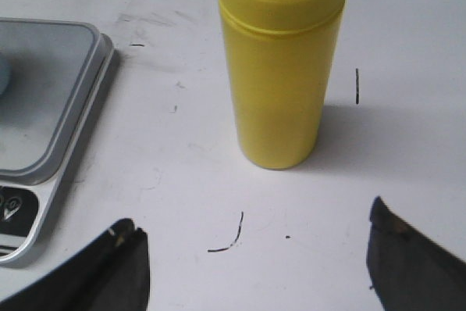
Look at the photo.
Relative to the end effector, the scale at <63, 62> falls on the left.
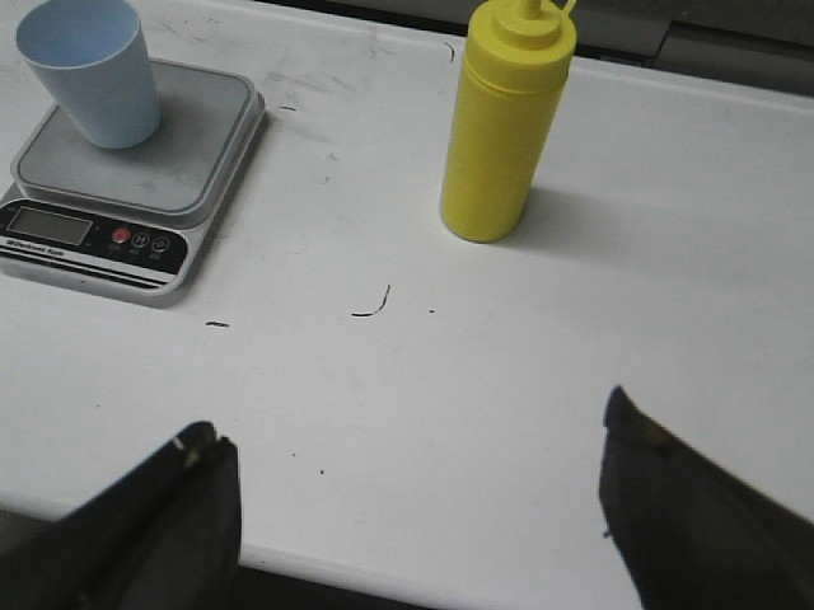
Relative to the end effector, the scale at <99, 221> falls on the left.
